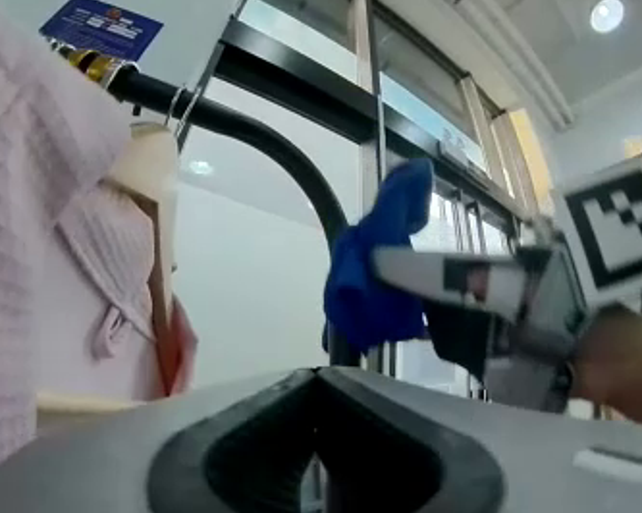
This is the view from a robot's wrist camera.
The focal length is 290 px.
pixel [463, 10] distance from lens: 222 centimeters
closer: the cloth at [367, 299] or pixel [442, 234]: the cloth at [367, 299]
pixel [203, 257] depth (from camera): 93 centimeters
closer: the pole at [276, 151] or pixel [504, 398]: pixel [504, 398]
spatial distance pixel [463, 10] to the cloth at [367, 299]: 353 centimeters
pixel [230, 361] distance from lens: 90 centimeters
